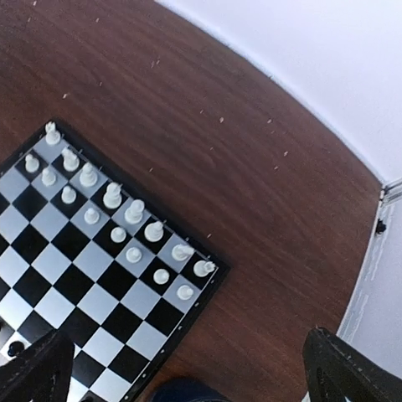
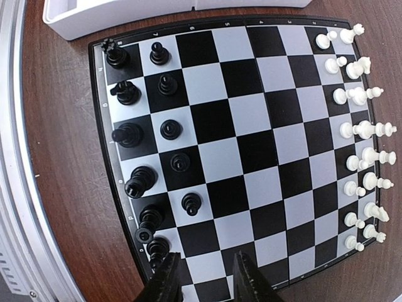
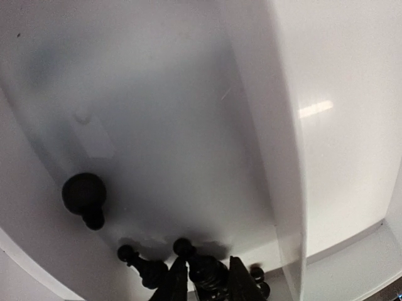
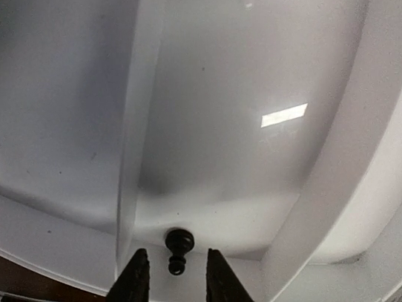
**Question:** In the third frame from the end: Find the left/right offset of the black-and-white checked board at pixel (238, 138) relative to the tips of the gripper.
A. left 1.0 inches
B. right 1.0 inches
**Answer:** B. right 1.0 inches

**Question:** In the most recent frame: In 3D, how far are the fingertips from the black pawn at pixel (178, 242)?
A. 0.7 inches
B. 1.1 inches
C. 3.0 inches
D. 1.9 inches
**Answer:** B. 1.1 inches

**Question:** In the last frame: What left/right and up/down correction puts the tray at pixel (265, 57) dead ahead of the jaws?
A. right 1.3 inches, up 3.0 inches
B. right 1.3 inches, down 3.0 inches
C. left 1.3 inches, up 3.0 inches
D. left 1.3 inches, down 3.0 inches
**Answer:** A. right 1.3 inches, up 3.0 inches

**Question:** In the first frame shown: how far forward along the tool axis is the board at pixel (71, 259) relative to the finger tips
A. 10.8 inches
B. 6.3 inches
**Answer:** B. 6.3 inches

